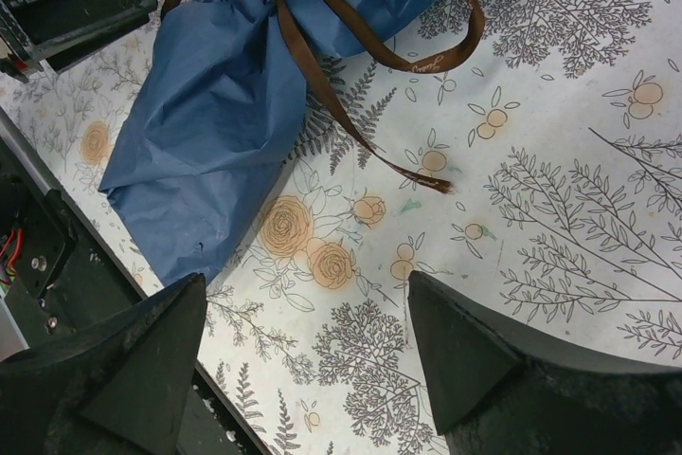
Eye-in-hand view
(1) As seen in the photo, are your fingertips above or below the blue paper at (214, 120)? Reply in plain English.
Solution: The fingertips appear below the blue paper at (214, 120) in the photo.
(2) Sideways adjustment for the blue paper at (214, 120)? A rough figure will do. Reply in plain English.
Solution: Should be 0.05 m to the left.
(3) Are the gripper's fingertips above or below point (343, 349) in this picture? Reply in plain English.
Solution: In the picture, the gripper's fingertips are above point (343, 349).
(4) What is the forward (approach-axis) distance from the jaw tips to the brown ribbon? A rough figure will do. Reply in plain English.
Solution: Roughly 0.08 m.
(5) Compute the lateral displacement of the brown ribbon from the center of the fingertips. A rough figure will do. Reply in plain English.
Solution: That's 0.05 m to the right.
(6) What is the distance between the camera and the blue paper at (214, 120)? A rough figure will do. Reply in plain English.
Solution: About 0.21 m.
